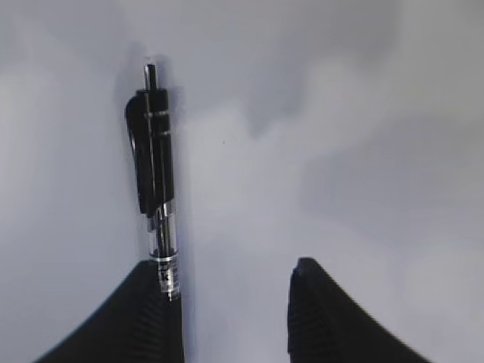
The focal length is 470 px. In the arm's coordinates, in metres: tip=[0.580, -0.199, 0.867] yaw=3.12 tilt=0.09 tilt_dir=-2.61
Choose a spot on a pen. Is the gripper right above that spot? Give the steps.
Pen: pixel (160, 194)
Spot straight below the gripper: (206, 171)
Gap right in the image ≈ -0.018 m
Gap up in the image ≈ -0.005 m
Image right, in the arm's axes = (cos(yaw), sin(yaw)) = (cos(3.12), sin(3.12)) = (-1.000, 0.022)
Image up, in the arm's axes = (-sin(yaw), cos(yaw)) = (-0.022, -1.000)
Move = gap right × image right + gap up × image up = -0.018 × (-1.000, 0.022) + (-0.005) × (-0.022, -1.000) = (0.018, 0.005) m
Target = tip + move = (0.580, -0.199) + (0.018, 0.005) = (0.598, -0.194) m
Distance to move = √(0.018² + 0.005²) = 0.019 m
Lined up (within 0.02 m)? 0.019 < 0.02, so yes
